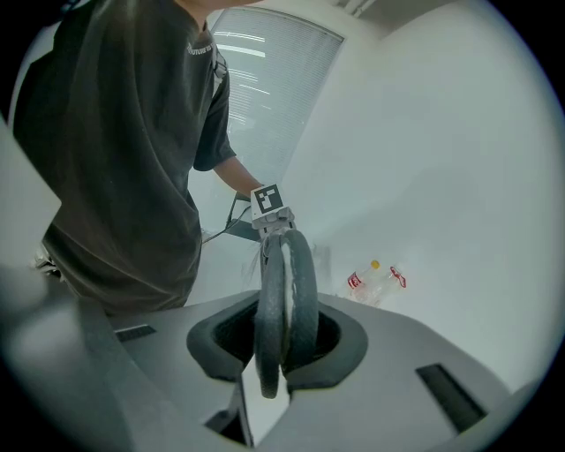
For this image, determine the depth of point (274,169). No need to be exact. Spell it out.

One hundred nineteen centimetres

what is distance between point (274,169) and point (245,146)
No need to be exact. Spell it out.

Thirty-four centimetres

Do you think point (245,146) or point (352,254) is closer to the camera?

Point (352,254)

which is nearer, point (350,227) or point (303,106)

Point (350,227)

